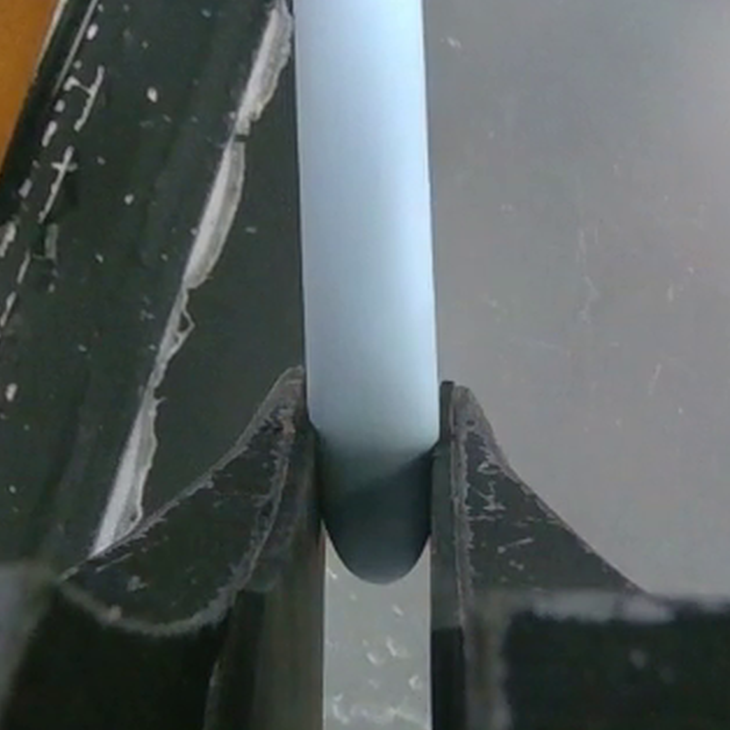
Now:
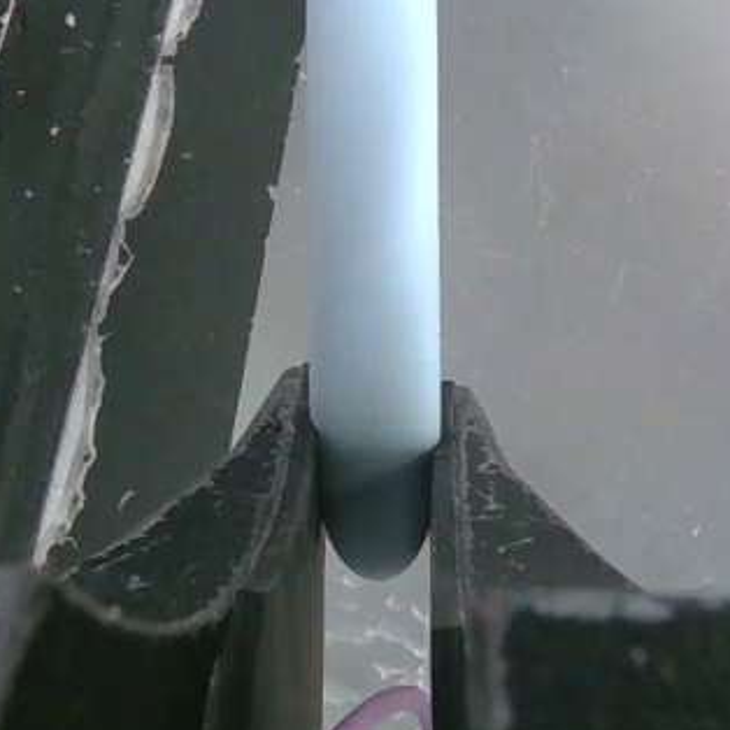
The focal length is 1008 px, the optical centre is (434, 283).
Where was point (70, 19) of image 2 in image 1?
[152, 94]
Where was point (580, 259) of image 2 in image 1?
[618, 352]
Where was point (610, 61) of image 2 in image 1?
[659, 160]
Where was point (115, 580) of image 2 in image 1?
on the gripper
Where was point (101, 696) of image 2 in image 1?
on the gripper
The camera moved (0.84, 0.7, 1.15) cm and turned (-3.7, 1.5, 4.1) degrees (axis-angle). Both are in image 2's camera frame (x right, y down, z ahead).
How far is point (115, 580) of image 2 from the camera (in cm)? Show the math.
Match in image 1: it moves with the camera, so can't triangulate
Depth by eye ≈ 7.5 cm
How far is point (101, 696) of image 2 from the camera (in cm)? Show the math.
Match in image 1: it moves with the camera, so can't triangulate
Depth by eye ≈ 4.5 cm
